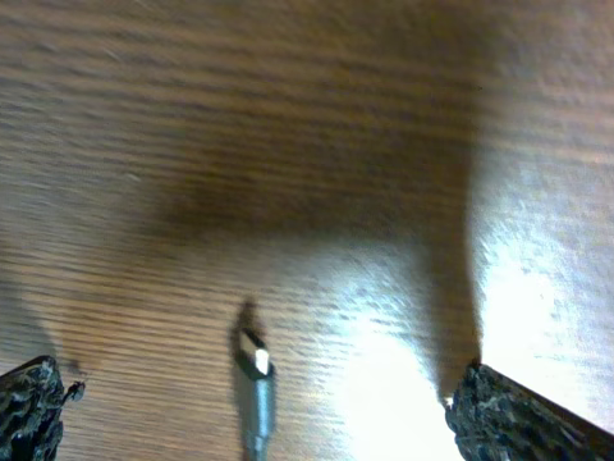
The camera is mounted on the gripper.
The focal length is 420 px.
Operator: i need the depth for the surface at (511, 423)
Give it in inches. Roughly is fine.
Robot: around 3 in
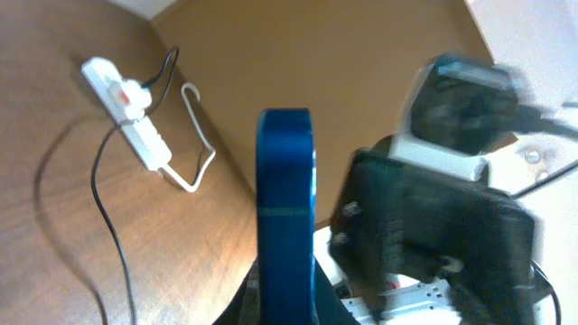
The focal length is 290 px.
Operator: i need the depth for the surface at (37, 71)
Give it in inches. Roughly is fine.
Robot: around 16 in
